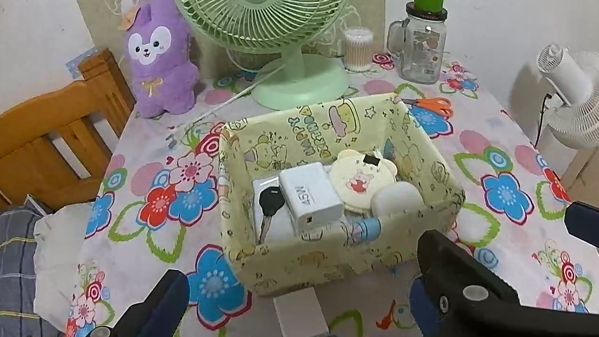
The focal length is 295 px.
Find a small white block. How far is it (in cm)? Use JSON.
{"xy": [299, 317], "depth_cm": 24.1}
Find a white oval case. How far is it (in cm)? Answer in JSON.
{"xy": [397, 198], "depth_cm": 26.2}
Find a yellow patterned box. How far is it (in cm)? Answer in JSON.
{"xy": [318, 264], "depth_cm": 23.1}
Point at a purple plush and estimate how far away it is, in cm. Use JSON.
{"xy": [160, 58], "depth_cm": 42.2}
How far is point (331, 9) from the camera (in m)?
0.311
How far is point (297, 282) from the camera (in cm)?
25.5
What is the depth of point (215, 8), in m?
0.293
